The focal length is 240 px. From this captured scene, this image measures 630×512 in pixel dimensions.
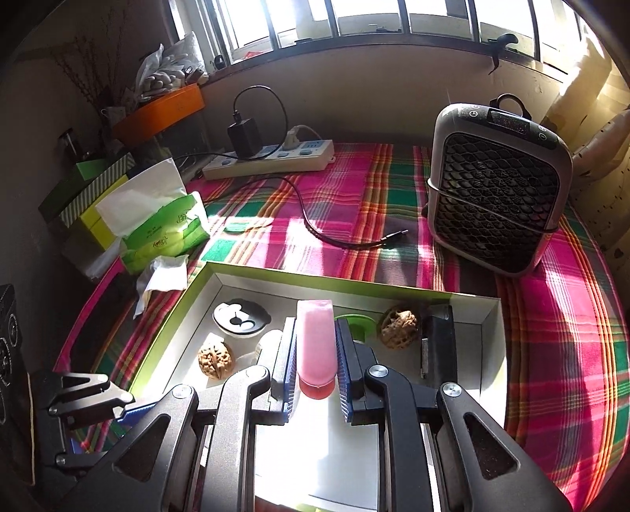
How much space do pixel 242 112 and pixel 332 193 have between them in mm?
385

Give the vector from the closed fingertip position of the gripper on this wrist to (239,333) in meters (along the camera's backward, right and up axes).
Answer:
(-0.038, -0.054, -0.014)

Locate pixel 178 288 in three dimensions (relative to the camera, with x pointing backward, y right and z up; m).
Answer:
(-0.231, -0.143, -0.026)

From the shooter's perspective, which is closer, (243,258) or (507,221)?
(507,221)

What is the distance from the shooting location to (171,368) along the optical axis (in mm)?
168

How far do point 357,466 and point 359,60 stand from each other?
56.0 centimetres

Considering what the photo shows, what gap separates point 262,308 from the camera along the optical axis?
18.7 centimetres

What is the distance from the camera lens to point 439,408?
60 millimetres

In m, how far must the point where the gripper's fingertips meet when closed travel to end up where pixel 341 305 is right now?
0.06

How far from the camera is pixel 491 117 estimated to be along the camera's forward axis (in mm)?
106

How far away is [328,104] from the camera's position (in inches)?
16.56

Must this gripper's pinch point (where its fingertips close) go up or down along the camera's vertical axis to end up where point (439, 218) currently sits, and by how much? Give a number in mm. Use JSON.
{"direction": "up", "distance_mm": 75}

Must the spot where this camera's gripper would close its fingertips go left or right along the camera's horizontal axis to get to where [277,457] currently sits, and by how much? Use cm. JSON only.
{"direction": "left", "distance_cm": 2.4}

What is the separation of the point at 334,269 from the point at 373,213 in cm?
8.9

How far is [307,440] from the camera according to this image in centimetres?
12.5

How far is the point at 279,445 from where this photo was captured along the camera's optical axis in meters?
0.12

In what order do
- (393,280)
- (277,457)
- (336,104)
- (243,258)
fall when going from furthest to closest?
(336,104) → (243,258) → (393,280) → (277,457)

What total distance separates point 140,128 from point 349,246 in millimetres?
532

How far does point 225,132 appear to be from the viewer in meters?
0.54

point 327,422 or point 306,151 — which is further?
point 306,151

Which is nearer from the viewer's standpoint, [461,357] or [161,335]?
[461,357]

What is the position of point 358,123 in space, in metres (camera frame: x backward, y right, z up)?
(-0.428, 0.093, 0.287)

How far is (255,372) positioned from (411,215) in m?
0.23

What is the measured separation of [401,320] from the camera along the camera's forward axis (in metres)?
0.14

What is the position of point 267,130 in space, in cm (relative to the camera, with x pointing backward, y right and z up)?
(-50.3, -10.8, 31.6)

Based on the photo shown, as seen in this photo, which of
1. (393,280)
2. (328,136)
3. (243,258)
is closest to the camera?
(393,280)

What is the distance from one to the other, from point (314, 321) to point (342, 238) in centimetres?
14.5
